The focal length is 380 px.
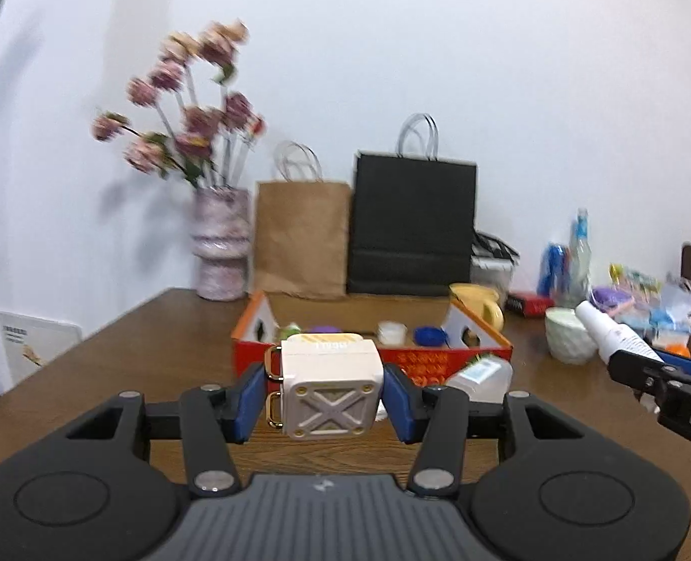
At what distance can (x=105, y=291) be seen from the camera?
35.03 inches

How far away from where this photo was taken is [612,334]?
0.198 meters

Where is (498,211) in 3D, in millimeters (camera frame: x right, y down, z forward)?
(378, -169, 856)

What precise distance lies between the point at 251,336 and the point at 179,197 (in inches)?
21.57

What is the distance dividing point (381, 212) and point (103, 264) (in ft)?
2.461

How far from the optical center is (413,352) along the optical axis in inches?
16.03

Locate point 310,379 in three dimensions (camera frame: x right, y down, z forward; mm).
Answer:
(-13, 38, 141)

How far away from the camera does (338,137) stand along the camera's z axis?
816 millimetres

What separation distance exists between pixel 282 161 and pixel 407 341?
1.631ft

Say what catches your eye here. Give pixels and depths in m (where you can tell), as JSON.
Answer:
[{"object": "clear container", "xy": [481, 379]}, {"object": "cream square box", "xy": [330, 386], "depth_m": 0.142}, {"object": "flower vase", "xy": [222, 245], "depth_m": 0.744}, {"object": "red cardboard tray", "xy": [428, 359], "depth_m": 0.410}]

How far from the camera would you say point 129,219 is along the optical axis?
2.787ft

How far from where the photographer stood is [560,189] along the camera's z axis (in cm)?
84.1

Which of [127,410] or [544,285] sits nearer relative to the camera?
[127,410]

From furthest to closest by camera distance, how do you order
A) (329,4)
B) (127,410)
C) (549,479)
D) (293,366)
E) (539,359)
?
(329,4) > (539,359) > (293,366) > (127,410) > (549,479)

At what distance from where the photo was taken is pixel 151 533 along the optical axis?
4.1cm

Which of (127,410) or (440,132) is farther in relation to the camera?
(440,132)

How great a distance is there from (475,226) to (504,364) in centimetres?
54.6

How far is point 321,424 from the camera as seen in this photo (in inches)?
5.92
